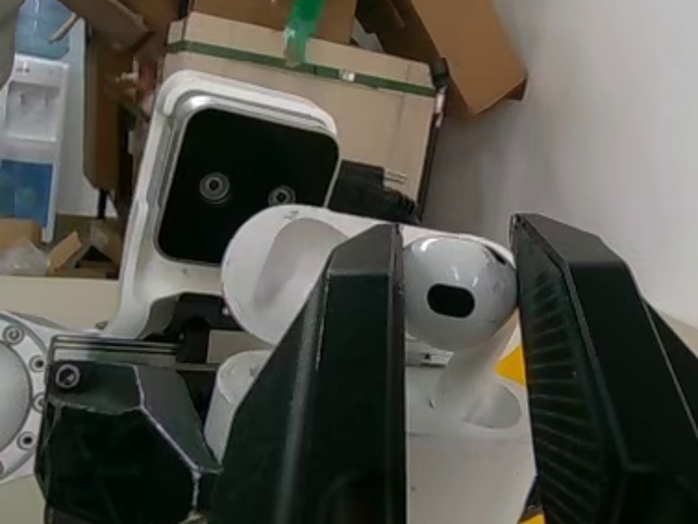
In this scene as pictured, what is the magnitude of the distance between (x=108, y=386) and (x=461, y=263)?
0.284 ft

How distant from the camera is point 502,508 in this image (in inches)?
4.54

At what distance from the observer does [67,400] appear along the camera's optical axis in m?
0.15

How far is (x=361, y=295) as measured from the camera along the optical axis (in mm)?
72

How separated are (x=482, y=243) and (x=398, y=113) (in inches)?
52.05

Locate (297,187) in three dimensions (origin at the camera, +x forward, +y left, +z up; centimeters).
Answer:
(19.4, 1.3, 2.0)

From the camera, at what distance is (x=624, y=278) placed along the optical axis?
0.07 meters

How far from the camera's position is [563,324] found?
0.07 metres

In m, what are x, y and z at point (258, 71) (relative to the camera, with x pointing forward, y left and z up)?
(1.266, 0.157, 0.333)

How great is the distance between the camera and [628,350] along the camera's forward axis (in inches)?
2.57

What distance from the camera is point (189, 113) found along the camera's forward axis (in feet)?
0.58

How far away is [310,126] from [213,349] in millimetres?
61

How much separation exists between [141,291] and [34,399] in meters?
0.09

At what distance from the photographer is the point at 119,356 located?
173 mm

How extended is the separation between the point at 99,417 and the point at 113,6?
4.078 feet

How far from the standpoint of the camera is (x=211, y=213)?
18.6 cm

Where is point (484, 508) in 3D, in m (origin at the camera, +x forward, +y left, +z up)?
(0.114, -0.021, -0.038)
